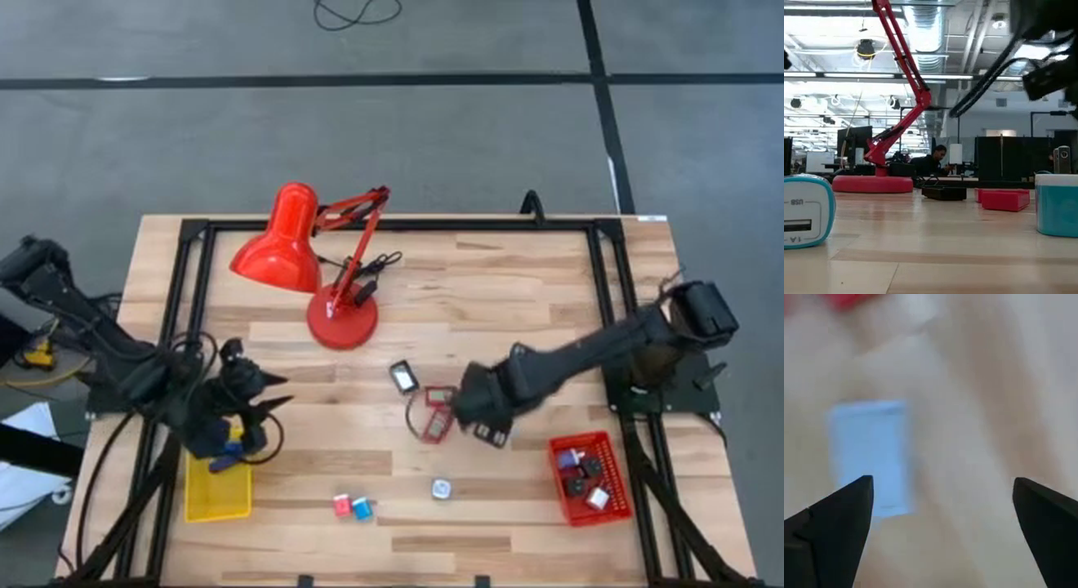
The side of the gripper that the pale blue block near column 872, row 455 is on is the left.
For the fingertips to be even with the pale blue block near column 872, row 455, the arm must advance 1.0 inches.
